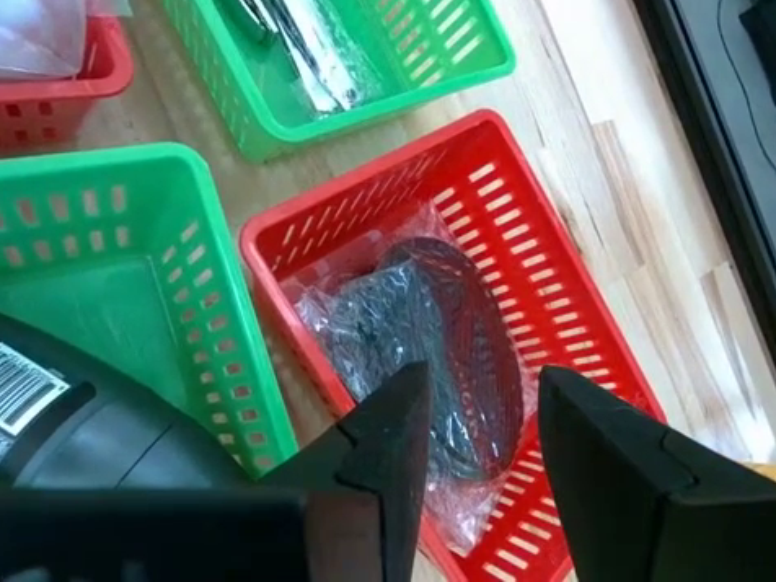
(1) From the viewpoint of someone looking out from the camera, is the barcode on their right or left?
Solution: left
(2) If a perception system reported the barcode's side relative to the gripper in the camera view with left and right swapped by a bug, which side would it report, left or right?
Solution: right
